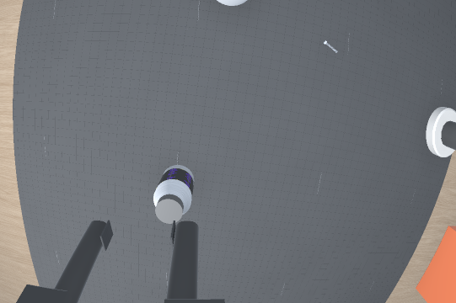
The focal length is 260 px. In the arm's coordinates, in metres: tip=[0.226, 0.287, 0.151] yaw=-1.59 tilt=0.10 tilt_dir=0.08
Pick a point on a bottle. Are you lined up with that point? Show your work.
Bottle: at (174, 194)
Spot straight below the gripper: (178, 145)
Gap right in the image ≈ 0.002 m
Gap up in the image ≈ -0.036 m
Image right, in the arm's axes = (cos(yaw), sin(yaw)) = (cos(-1.59), sin(-1.59)) = (-0.019, -1.000)
Image up, in the arm's axes = (-sin(yaw), cos(yaw)) = (1.000, -0.019)
Move = gap right × image right + gap up × image up = 0.002 × (-0.019, -1.000) + (-0.036) × (1.000, -0.019) = (-0.036, -0.001) m
Target = tip + move = (0.226, 0.287) + (-0.036, -0.001) = (0.190, 0.286) m
Length of the move = √((-0.036)² + (-0.001)²) = 0.036 m
Lined up (within 0.02 m)? 0.036 ≥ 0.02, so no
